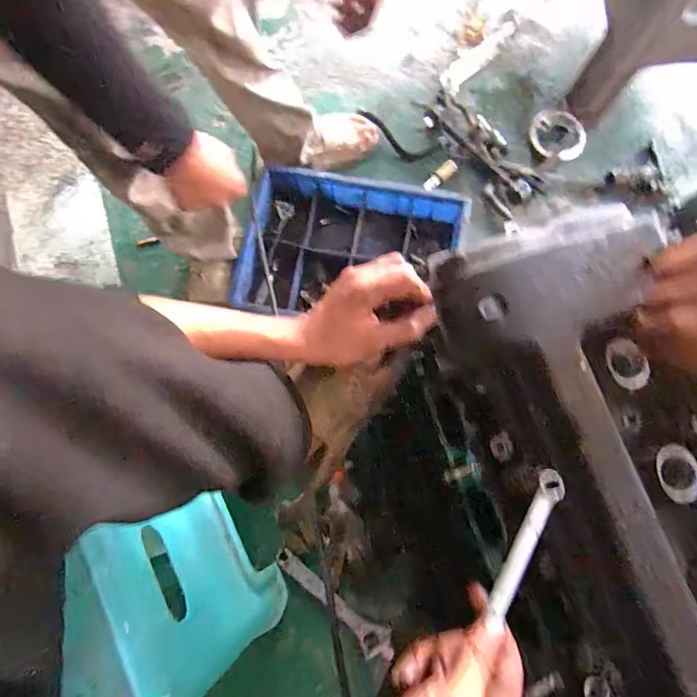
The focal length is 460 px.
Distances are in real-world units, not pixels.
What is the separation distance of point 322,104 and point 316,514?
3.078ft

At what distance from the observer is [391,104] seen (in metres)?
1.113

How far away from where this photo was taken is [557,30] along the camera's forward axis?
1111mm

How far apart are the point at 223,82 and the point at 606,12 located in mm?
921

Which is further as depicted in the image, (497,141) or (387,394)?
(497,141)

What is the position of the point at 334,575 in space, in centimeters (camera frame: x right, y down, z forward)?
(-2.6, 43.7, 88.1)

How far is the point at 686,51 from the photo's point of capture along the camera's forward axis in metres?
0.914

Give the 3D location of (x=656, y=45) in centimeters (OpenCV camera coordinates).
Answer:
(62.4, -61.4, 92.9)

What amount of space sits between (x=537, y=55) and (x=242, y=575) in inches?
51.61

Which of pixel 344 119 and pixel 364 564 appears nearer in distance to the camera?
pixel 364 564

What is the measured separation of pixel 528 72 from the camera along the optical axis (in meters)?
1.108

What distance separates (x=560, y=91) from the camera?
1.078 m

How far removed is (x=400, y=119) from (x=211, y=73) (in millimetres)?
485

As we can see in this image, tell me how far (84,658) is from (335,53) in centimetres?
124.9

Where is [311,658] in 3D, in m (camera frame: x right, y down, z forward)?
(-0.069, 0.570, 0.845)

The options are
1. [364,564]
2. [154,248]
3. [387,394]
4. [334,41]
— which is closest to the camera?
[387,394]

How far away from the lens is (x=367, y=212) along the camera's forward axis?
993 mm

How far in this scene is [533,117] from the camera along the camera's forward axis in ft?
3.530

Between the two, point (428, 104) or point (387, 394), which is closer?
point (387, 394)

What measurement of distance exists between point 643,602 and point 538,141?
1016mm

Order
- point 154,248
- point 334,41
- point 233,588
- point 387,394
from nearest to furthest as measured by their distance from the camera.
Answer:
point 387,394, point 233,588, point 154,248, point 334,41

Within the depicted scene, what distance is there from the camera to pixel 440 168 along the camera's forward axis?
1041mm

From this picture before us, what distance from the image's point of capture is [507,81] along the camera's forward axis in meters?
1.117
